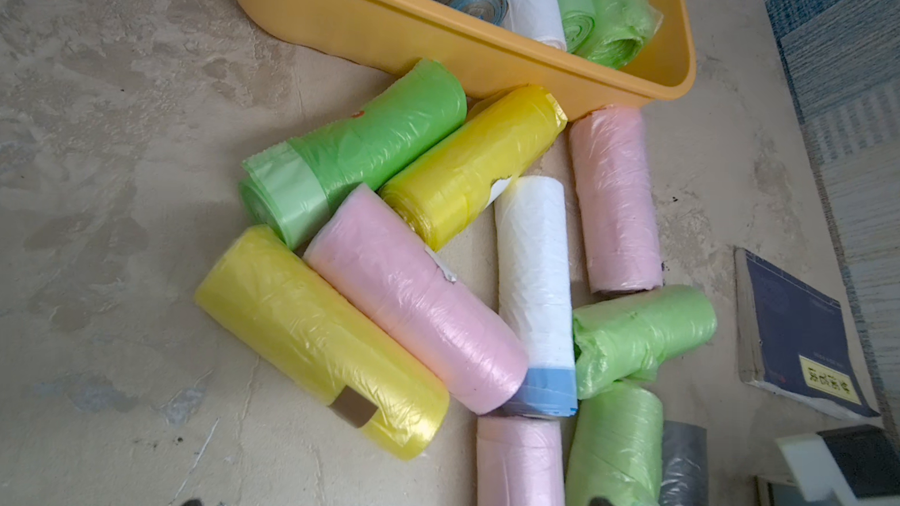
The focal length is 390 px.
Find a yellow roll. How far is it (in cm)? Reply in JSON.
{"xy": [317, 343], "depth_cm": 17.3}
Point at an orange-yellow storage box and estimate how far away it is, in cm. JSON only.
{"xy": [461, 51], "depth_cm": 22.9}
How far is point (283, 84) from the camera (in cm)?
23.7
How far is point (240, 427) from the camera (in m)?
0.194
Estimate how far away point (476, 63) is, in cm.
24.0
